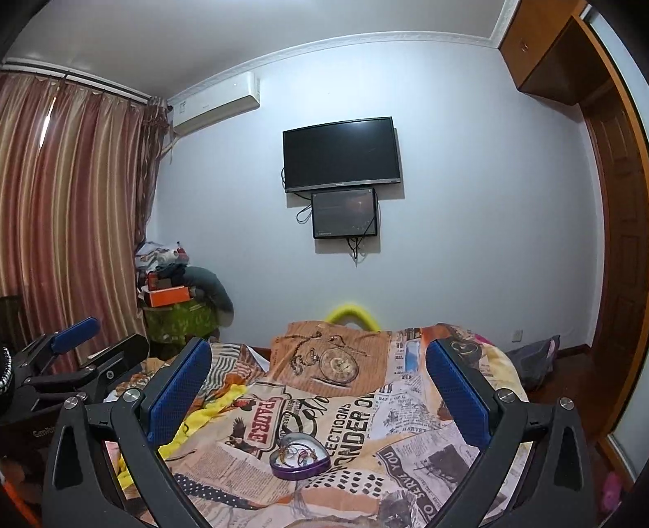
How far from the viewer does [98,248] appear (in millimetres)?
1254

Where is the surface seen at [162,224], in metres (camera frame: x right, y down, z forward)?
(-1.474, -0.368, 1.960)

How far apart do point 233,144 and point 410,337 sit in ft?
5.815

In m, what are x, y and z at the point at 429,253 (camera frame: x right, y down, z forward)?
(0.644, -0.067, 1.472)

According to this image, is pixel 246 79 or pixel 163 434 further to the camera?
pixel 246 79

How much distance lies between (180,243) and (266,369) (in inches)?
56.53

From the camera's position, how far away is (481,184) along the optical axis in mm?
1331

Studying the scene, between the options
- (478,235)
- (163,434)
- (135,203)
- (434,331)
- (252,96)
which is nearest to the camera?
(163,434)

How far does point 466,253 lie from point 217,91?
2.173 meters

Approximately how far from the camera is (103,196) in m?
1.289

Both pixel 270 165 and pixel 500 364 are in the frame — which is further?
pixel 270 165

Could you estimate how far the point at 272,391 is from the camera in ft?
2.126

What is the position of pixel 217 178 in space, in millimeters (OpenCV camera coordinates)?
(-822, -667, 1773)

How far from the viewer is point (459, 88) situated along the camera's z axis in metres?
1.266

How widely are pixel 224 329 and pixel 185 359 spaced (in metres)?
2.024

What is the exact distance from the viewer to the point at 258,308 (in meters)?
1.798

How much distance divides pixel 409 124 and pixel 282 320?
1.592 meters

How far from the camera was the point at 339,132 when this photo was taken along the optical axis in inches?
57.28

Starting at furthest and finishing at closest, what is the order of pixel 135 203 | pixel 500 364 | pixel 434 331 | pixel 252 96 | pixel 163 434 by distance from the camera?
1. pixel 135 203
2. pixel 252 96
3. pixel 434 331
4. pixel 500 364
5. pixel 163 434

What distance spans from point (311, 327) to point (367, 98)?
148.9 cm

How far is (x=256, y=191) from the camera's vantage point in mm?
1705

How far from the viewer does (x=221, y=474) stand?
11.54 inches

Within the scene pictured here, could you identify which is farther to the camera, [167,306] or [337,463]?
[167,306]
